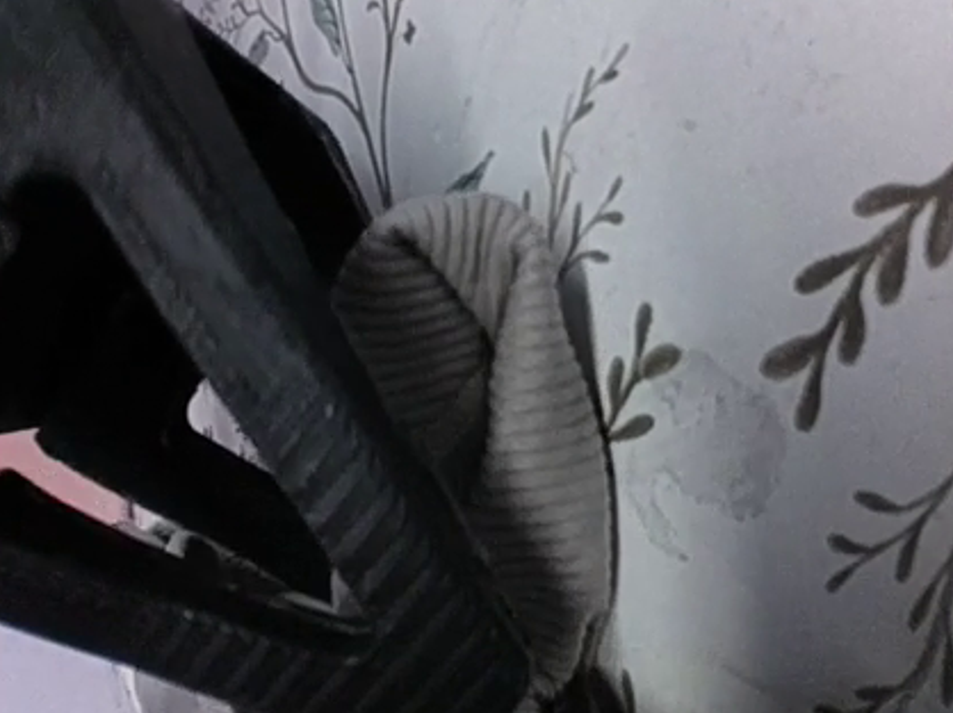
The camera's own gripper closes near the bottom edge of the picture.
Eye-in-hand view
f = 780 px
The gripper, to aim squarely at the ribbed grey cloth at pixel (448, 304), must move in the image up.
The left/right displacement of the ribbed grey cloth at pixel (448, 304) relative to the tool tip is 10 millimeters to the left.
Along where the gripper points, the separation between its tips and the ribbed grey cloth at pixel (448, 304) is 30 millimeters.
